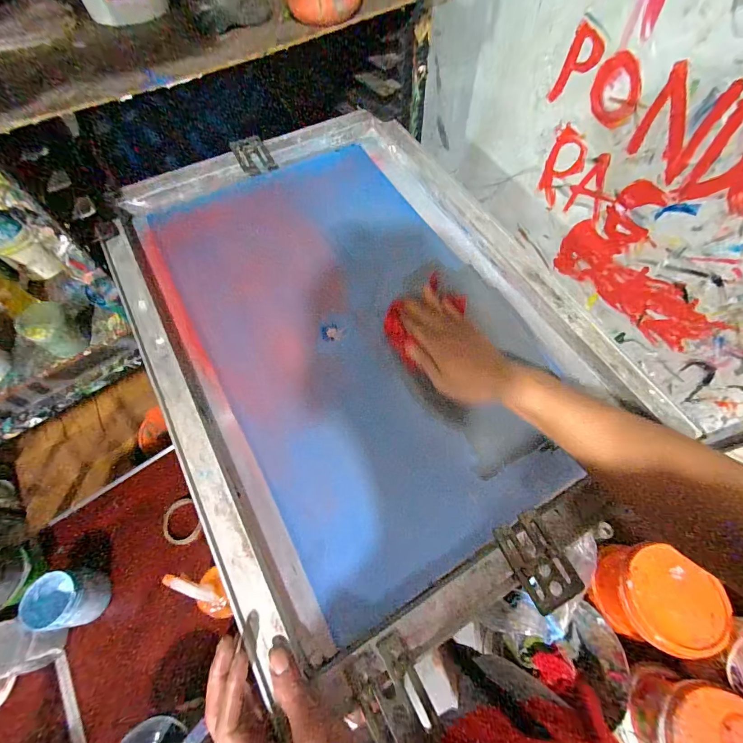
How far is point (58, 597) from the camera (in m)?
0.612
